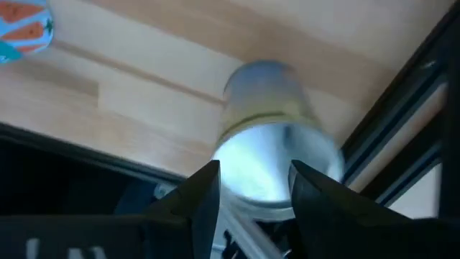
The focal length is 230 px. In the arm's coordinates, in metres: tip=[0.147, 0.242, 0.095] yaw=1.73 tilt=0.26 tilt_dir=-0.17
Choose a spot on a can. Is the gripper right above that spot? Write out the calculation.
Can: at (272, 134)
Spot straight below the gripper: (254, 154)
Gap right in the picture ≈ 0.008 m
Gap up in the picture ≈ 0.011 m
Picture right, in the arm's axes = (cos(yaw), sin(yaw)) = (cos(1.73), sin(1.73)) = (-0.159, 0.987)
Picture up, in the arm's axes = (-sin(yaw), cos(yaw)) = (-0.987, -0.159)
Move = gap right × picture right + gap up × picture up = 0.008 × (-0.159, 0.987) + 0.011 × (-0.987, -0.159) = (-0.012, 0.006) m
Target = tip + move = (0.147, 0.242) + (-0.012, 0.006) = (0.135, 0.248) m
Length of the move = √((-0.012)² + 0.006²) = 0.013 m
Lined up (within 0.02 m)? 0.013 < 0.02, so yes
